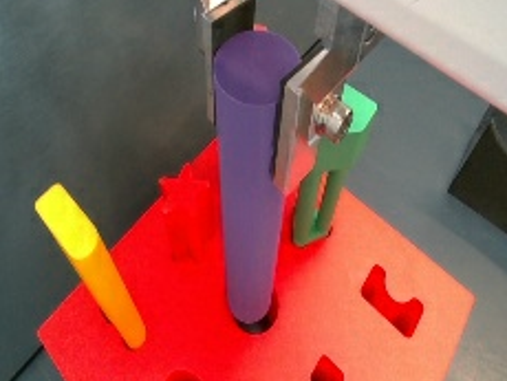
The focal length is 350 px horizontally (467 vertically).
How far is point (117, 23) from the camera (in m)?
0.31
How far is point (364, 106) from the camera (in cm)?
19.9
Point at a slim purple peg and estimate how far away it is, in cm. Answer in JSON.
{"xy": [252, 69], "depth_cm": 12.9}
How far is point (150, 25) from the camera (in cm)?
33.1
